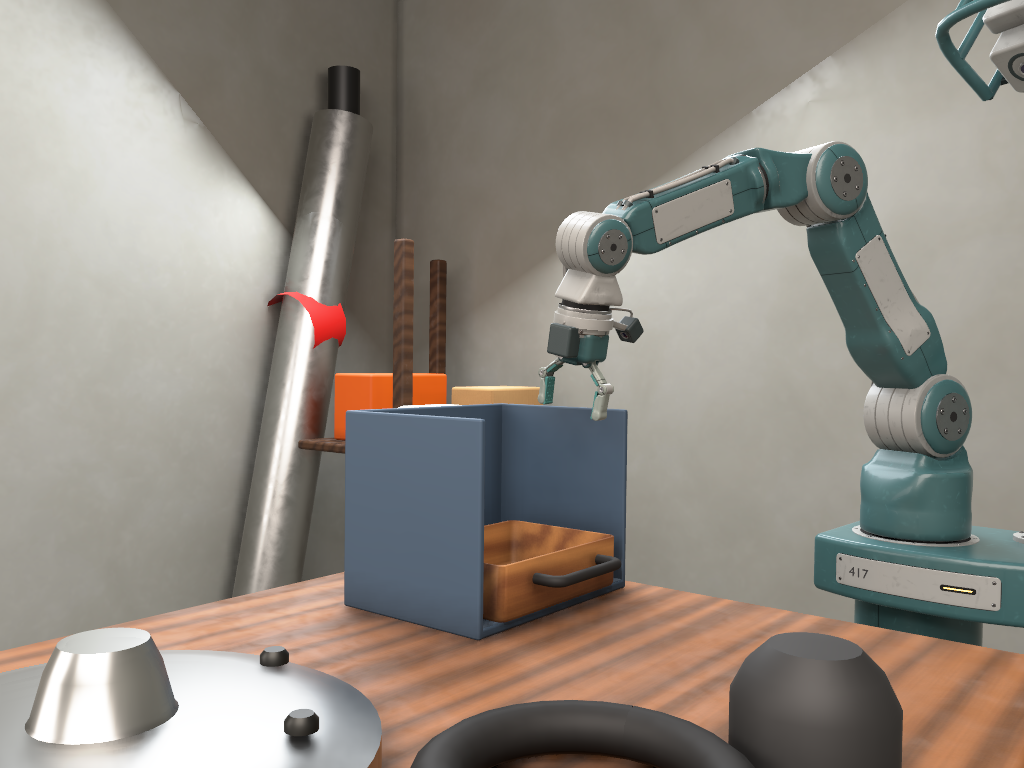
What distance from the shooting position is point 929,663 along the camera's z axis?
84.2cm

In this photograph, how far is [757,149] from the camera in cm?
110.5

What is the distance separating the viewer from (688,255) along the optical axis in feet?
9.369

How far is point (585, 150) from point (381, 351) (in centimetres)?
115.3

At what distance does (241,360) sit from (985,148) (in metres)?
2.349

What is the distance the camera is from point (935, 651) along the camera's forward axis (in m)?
0.878

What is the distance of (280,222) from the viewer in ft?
10.548

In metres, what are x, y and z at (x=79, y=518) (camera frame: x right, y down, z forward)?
(-1.283, 0.399, 2.673)

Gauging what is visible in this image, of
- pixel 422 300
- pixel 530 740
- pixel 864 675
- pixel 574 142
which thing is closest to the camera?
pixel 864 675

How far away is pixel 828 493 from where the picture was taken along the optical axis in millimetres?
2591

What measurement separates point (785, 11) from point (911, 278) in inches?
34.69

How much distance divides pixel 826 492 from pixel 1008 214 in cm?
87.9

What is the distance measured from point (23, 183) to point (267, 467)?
113.2cm

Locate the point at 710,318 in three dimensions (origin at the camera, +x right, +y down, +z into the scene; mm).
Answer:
(619, -204, 2812)

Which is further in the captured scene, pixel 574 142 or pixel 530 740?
pixel 574 142

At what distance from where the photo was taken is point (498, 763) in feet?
2.000

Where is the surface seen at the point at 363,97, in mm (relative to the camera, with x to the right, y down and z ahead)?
(-578, -1115, 3508)

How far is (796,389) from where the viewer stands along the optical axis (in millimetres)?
2646

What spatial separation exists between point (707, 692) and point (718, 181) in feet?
1.971

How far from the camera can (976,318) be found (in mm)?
2348

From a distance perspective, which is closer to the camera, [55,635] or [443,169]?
[55,635]

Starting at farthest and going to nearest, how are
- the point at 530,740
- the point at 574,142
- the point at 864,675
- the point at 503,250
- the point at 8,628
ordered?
the point at 503,250, the point at 574,142, the point at 8,628, the point at 530,740, the point at 864,675

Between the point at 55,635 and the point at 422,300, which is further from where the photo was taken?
the point at 422,300
